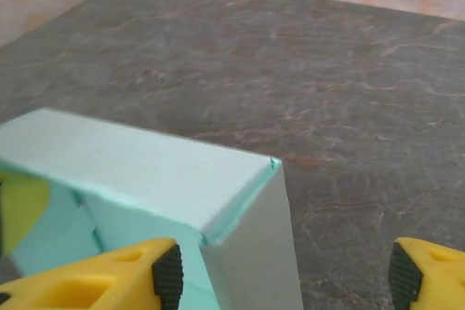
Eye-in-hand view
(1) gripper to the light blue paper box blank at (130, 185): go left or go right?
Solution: left
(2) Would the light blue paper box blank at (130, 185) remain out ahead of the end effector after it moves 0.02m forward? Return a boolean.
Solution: true
